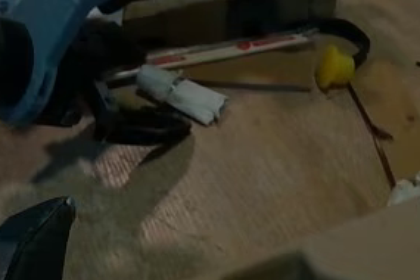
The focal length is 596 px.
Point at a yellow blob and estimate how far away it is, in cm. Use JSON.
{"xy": [330, 62], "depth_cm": 42.1}
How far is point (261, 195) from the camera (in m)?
0.340
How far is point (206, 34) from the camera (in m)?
0.466
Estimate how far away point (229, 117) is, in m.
0.404
